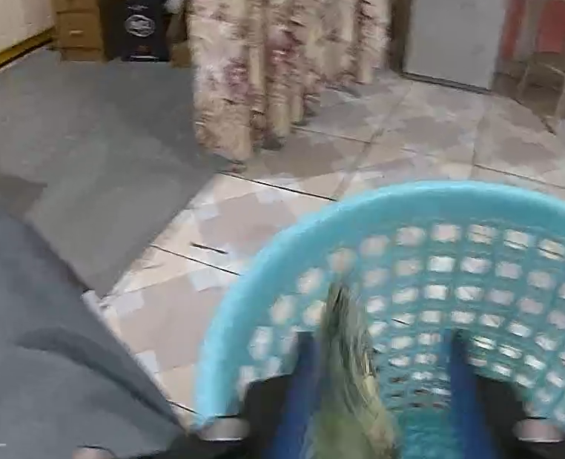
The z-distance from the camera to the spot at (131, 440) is 17 centimeters.
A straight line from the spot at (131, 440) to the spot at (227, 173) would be 106 centimeters long.
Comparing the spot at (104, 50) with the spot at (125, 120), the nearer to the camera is the spot at (125, 120).
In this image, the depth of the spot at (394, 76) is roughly 171 centimeters.
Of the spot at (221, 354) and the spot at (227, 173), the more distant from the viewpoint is the spot at (227, 173).
